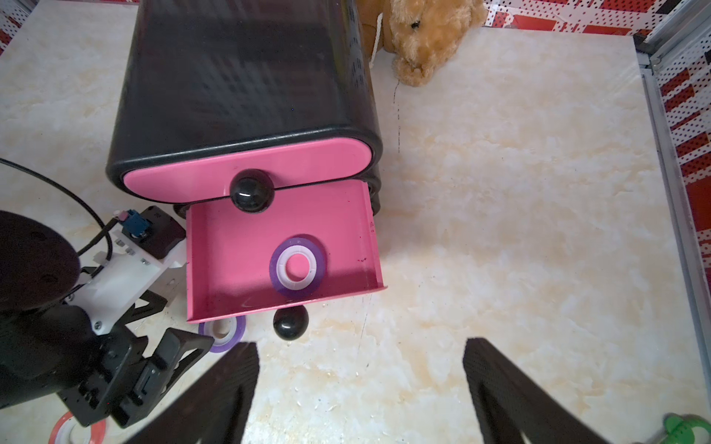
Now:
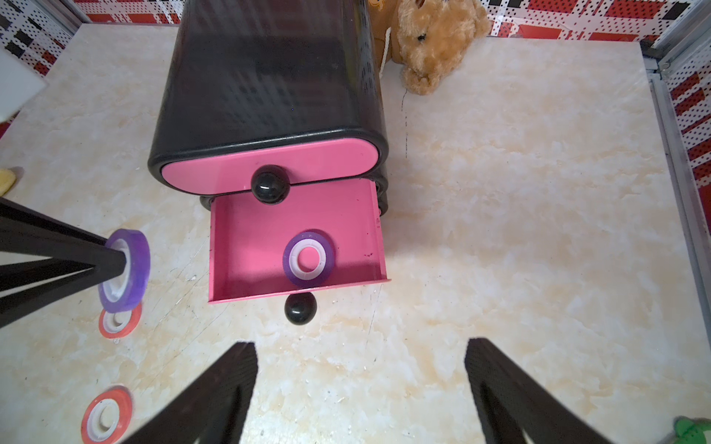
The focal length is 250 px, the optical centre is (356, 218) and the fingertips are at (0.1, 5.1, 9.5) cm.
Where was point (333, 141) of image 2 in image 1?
[322, 142]
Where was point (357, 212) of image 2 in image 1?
[349, 214]
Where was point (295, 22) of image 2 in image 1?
[278, 4]
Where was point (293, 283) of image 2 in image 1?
[281, 295]
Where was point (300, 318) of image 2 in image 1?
[291, 333]
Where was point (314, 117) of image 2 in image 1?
[301, 110]
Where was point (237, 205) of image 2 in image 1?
[217, 211]
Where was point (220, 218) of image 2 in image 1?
[197, 227]
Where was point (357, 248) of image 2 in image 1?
[350, 253]
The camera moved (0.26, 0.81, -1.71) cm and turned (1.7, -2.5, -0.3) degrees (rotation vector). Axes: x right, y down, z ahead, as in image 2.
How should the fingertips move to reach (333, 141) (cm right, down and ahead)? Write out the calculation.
Same point in image 1: (322, 142)
Lens distortion: small
With the camera's turn undone = (322, 142) rotated by (-1.7, 2.5, 0.3) degrees = (334, 150)
Parallax in y = 150 - 141 = 9 px, too small to triangulate
Estimated depth ≈ 18.7 cm
Right of the camera ≈ -1.7 cm
Down from the camera ≈ -5.4 cm
Offset = (right, down, depth) - fingertips = (-1.7, -5.4, 18.7) - (0.1, 5.1, 9.5) = (-1.8, -10.5, 9.2) cm
If I closed now, would that point be between the fingertips? no
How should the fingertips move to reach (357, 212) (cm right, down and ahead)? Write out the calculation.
Same point in image 1: (349, 214)
Lens distortion: small
With the camera's turn undone = (349, 214) rotated by (-1.7, 2.5, 0.3) degrees = (360, 221)
Parallax in y = 221 - 212 = 9 px, too small to triangulate
Estimated depth ≈ 27.6 cm
Right of the camera = (x - centre x) * depth / focal length = (357 - 356) * 27.6 / 250 = 0.1 cm
Down from the camera = (y - centre y) * depth / focal length = (212 - 218) * 27.6 / 250 = -0.7 cm
Offset = (right, down, depth) - fingertips = (0.1, -0.7, 27.6) - (0.1, 5.1, 9.5) = (0.0, -5.8, 18.1) cm
If I closed now, would that point be between the fingertips? no
